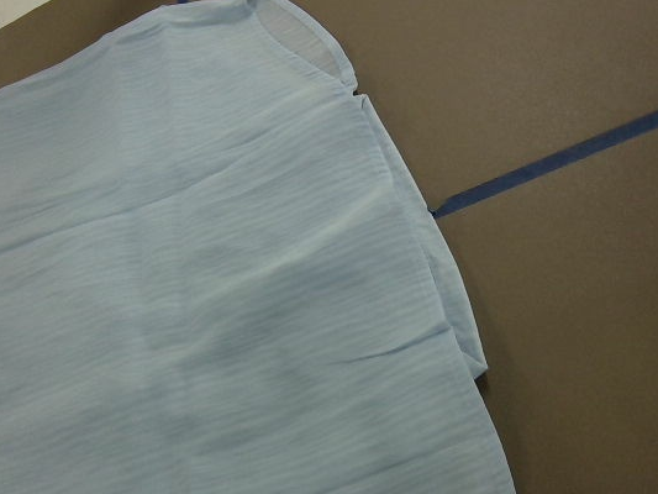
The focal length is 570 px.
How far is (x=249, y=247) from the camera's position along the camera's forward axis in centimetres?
35.3

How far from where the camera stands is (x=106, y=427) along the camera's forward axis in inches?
13.43

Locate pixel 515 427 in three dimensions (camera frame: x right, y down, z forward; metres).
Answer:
(0.087, 0.085, 0.261)

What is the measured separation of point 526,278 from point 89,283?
28.4 cm

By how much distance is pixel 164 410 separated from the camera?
0.332 meters

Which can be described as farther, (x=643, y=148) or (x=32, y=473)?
(x=32, y=473)

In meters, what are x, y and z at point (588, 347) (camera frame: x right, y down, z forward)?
(0.122, 0.048, 0.264)

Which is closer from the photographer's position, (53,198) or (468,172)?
(468,172)

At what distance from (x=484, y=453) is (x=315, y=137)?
22.0cm

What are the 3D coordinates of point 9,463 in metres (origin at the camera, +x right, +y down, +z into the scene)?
(-0.197, 0.134, 0.355)

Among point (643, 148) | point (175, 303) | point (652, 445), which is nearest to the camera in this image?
point (652, 445)

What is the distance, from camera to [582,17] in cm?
34.7

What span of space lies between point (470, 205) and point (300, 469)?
6.66 inches

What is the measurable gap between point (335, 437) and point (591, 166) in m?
0.198

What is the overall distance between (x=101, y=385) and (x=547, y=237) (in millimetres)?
276

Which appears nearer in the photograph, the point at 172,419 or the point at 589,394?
the point at 589,394

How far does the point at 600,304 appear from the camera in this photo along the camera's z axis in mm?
271

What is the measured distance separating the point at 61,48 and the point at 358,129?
33.8cm

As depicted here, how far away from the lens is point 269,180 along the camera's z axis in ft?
1.236

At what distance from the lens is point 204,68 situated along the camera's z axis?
1.495 ft

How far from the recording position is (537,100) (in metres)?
0.333

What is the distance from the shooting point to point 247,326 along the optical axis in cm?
33.3

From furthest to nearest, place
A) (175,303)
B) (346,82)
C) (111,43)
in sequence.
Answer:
(111,43)
(346,82)
(175,303)
